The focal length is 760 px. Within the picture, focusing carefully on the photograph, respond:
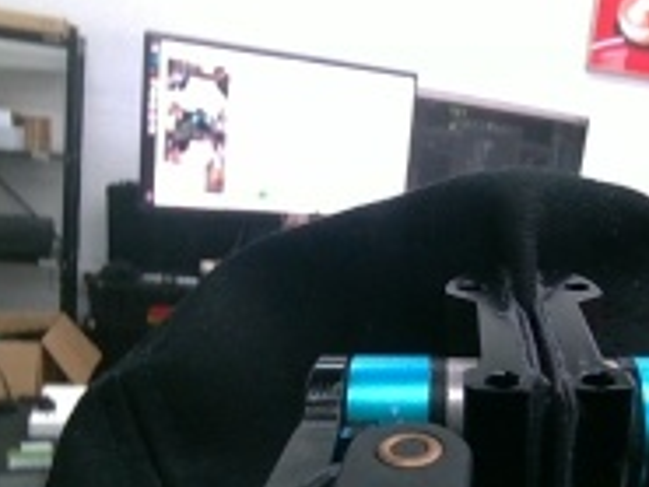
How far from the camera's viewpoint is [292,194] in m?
1.77

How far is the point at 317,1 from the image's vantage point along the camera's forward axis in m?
3.06

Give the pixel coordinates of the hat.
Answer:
(226, 387)

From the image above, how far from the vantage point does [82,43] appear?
2846 mm

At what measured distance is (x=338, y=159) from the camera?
179.4cm

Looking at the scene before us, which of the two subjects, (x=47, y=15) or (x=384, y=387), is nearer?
(x=384, y=387)

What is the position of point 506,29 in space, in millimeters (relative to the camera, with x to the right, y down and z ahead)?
(779, -905, 3213)

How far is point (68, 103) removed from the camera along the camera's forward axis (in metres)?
2.83

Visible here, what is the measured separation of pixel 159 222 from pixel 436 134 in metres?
1.37

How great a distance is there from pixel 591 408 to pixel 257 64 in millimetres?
1690

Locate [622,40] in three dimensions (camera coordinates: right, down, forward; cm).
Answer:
(133.6, -91.4, 331.3)

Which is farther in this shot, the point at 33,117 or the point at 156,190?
the point at 33,117

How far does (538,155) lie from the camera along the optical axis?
1953 mm

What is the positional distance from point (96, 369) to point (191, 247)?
22.44 inches

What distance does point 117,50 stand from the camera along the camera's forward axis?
2.97 metres

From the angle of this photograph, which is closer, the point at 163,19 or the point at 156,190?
the point at 156,190

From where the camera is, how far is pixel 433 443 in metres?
0.07

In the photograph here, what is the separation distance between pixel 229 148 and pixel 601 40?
223.9 centimetres
